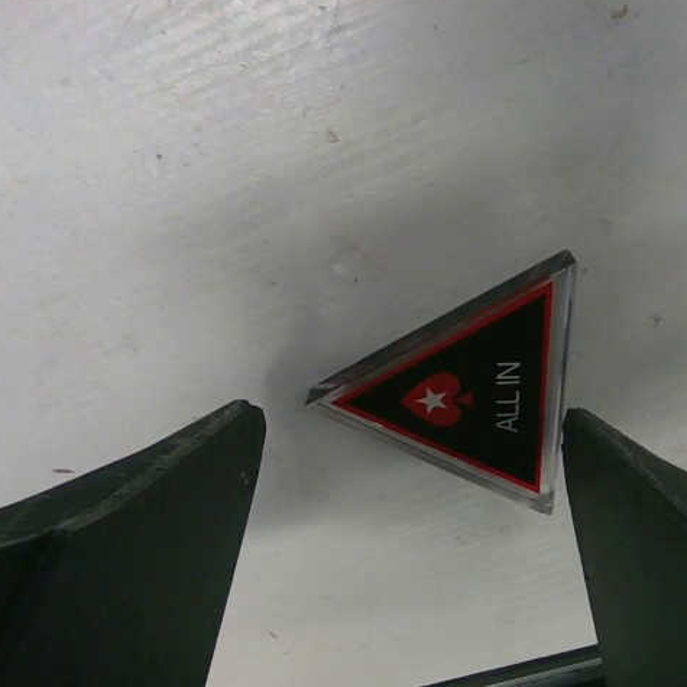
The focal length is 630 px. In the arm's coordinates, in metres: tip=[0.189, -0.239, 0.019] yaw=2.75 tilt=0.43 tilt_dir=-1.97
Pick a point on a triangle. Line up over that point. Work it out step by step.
Triangle: at (453, 391)
Spot straight below the gripper: (409, 412)
Gap right in the image ≈ 0.010 m
Gap up in the image ≈ 0.006 m
Image right, in the arm's axes = (cos(yaw), sin(yaw)) = (cos(2.75), sin(2.75)) = (-0.924, 0.382)
Image up, in the arm's axes = (-sin(yaw), cos(yaw)) = (-0.382, -0.924)
Move = gap right · image right + gap up · image up = 0.010 · (-0.924, 0.382) + 0.006 · (-0.382, -0.924) = (-0.012, -0.002) m
New position = tip + move = (0.189, -0.239) + (-0.012, -0.002) = (0.177, -0.241) m
Distance to move = √((-0.012)² + (-0.002)²) = 0.012 m
Already lined up (within 0.02 m)? 0.012 < 0.02, so yes
